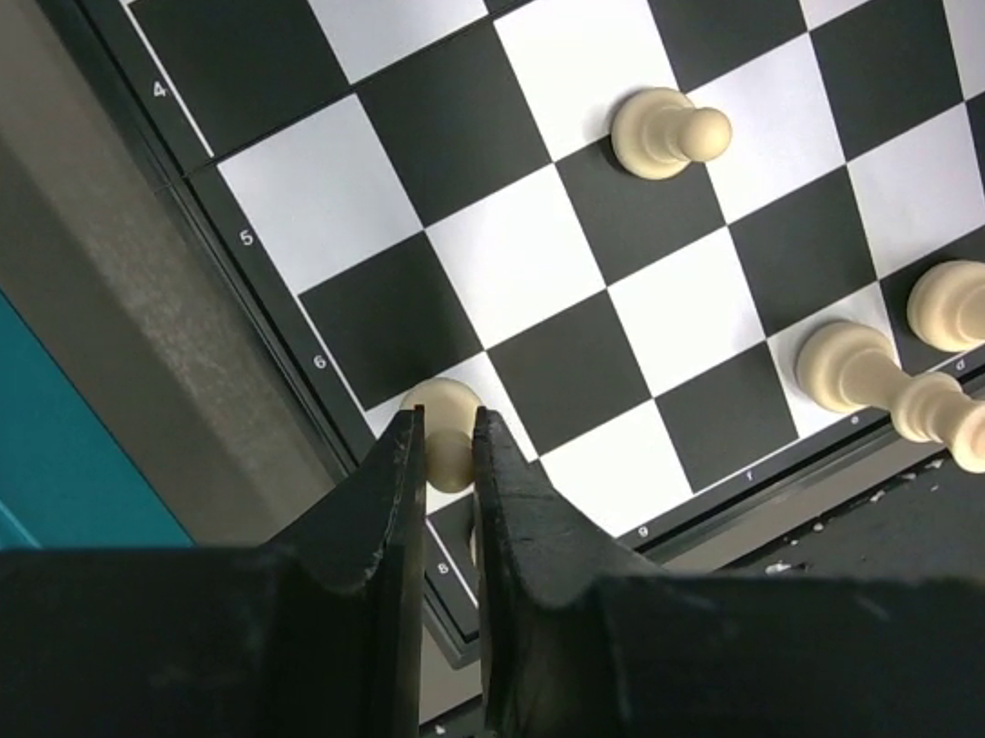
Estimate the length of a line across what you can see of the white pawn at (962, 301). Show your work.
Actual span ≈ 2.4 cm
Edge pixels: (962, 262), (962, 350)
Span in the image = 350 - 262 = 88 px
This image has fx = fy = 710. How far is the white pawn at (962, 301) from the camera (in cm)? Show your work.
Distance from the camera = focal length · actual span / span in the image = 710 · 2.4 / 88 = 19.4 cm
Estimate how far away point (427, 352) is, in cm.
18.2
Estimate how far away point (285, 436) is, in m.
0.205
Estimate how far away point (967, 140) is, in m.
0.187
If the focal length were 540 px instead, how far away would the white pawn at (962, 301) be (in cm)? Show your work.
Distance from the camera = focal length · actual span / span in the image = 540 · 2.4 / 88 = 14.7 cm
